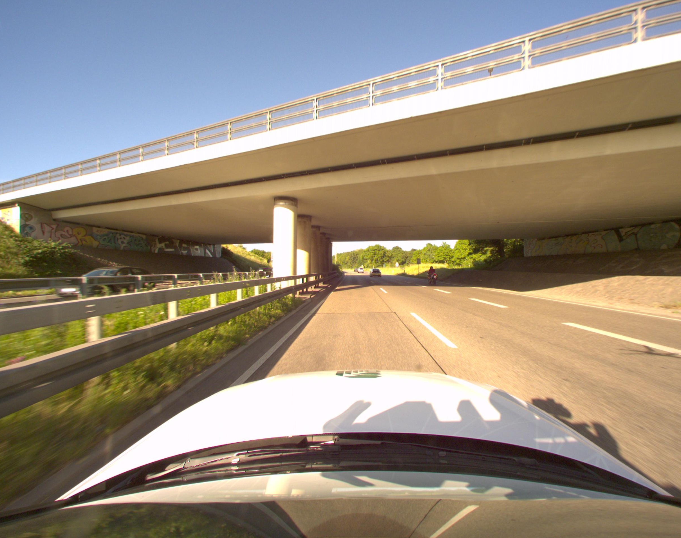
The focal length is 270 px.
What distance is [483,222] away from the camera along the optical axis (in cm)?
2102

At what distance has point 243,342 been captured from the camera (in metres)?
5.64

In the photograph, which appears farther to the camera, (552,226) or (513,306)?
(552,226)

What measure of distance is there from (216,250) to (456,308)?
179ft

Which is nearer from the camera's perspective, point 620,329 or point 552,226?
point 620,329

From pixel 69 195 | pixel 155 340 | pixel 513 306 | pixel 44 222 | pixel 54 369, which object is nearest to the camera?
pixel 54 369

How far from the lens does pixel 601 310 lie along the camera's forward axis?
8518 mm

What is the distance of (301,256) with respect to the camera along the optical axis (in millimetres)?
20258

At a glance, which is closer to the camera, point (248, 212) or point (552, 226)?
point (248, 212)

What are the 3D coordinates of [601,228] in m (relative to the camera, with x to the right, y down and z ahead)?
(22.72, -3.43, 22.45)

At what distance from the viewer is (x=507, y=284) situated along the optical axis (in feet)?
73.9

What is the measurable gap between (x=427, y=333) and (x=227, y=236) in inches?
1398

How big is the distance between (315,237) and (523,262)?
23922 mm

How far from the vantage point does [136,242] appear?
35.8m

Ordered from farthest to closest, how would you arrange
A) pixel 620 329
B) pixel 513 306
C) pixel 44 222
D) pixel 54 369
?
pixel 44 222
pixel 513 306
pixel 620 329
pixel 54 369

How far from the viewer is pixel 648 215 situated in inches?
650

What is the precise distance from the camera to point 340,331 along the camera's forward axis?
6814mm

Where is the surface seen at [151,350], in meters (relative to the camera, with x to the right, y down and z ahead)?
(-2.28, 0.97, 3.45)

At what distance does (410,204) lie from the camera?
15.7 meters

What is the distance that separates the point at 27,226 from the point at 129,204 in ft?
39.1

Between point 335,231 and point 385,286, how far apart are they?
9025mm

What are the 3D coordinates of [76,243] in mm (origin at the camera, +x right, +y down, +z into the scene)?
(-25887, -2481, 28298)

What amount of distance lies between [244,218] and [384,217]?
11.3m
